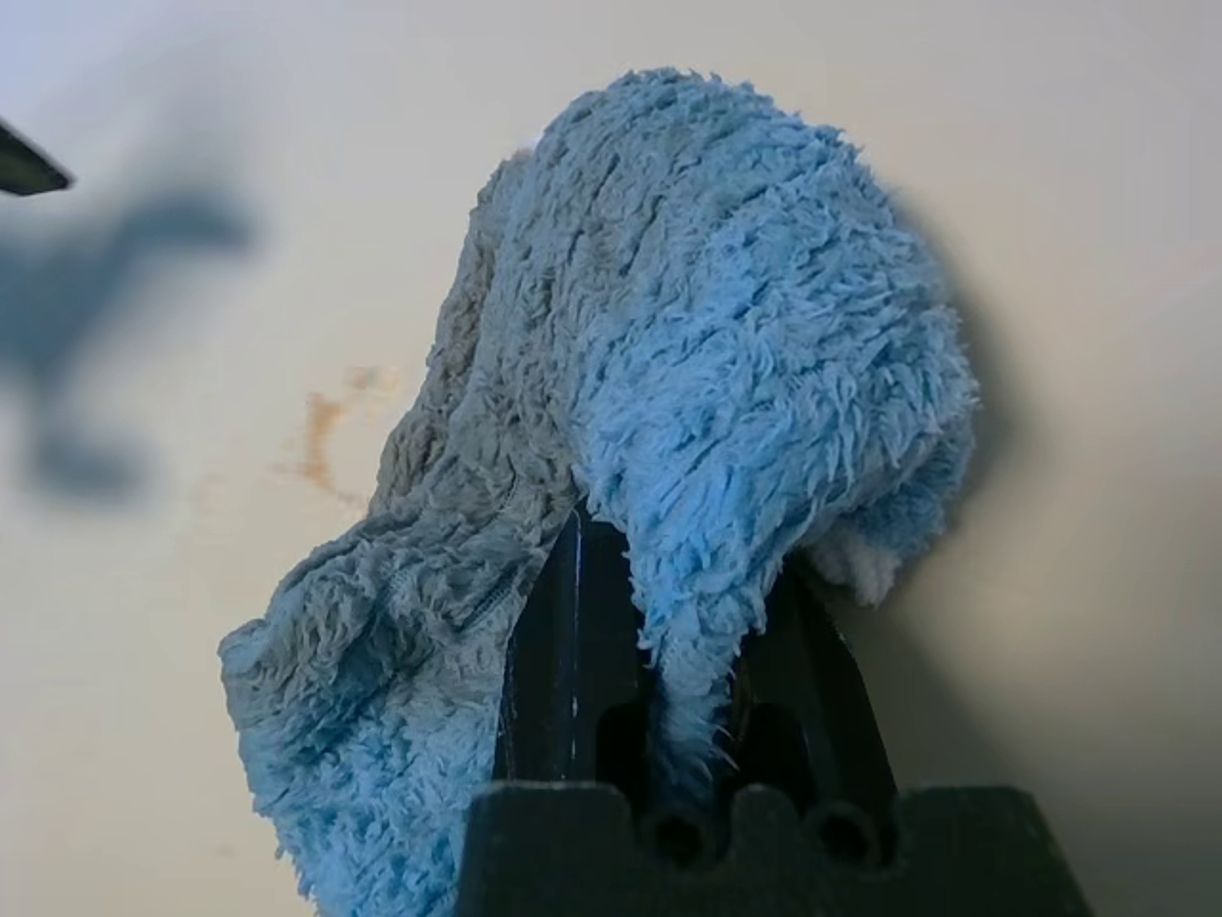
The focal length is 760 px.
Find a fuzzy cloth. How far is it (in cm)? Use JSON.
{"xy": [697, 335], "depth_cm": 9.3}
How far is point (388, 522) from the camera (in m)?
0.129
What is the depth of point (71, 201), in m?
0.270
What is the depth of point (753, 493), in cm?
8.3
